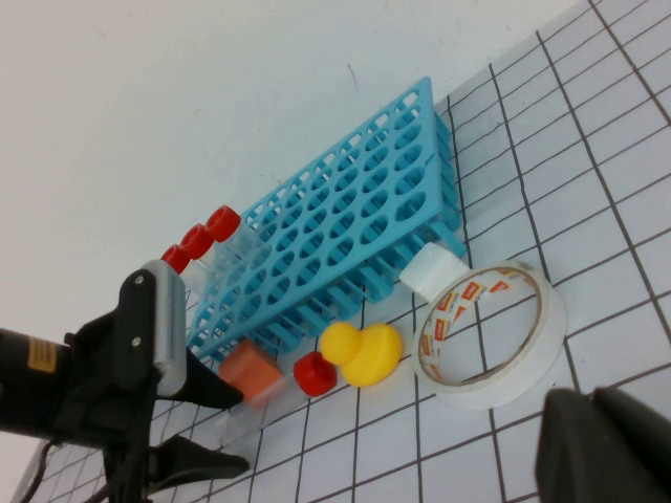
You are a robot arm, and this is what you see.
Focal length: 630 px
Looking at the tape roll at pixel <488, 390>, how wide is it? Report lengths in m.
0.085
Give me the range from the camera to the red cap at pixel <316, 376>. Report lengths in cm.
42.9
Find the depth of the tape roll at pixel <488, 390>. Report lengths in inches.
12.8
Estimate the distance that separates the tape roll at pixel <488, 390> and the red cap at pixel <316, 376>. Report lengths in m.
0.138
